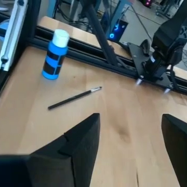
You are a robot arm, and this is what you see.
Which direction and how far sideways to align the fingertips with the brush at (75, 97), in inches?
Left 4 in.
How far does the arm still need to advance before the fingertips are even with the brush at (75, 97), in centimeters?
22 cm.
